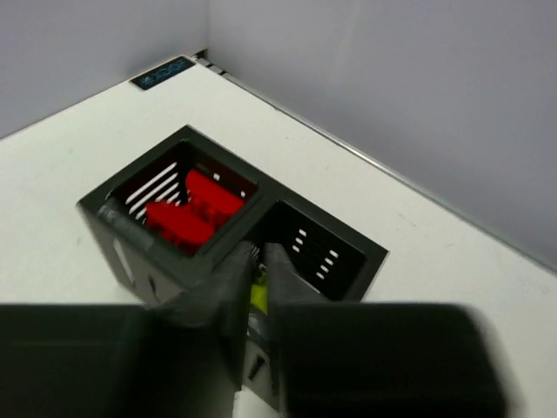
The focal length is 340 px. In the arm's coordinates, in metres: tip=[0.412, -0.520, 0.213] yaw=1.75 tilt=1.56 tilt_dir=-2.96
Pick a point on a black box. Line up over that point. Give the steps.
Black box: at (313, 252)
Spot straight below the gripper: (229, 368)
Error right in the picture ≈ 0.054 m
Error up in the picture ≈ 0.064 m
Picture right, in the arm's axes = (cos(yaw), sin(yaw)) = (cos(1.75), sin(1.75)) = (-0.178, 0.984)
Picture up, in the arm's axes = (-sin(yaw), cos(yaw)) = (-0.984, -0.178)
Move = error right × picture right + error up × picture up = 0.054 × (-0.178, 0.984) + 0.064 × (-0.984, -0.178) = (-0.073, 0.042) m
Goal = tip + move = (0.412, -0.520) + (-0.073, 0.042) = (0.339, -0.478) m
Length of the move = √((-0.073)² + 0.042²) = 0.084 m
Already lined up (within 0.02 m)? 0.084 ≥ 0.02, so no
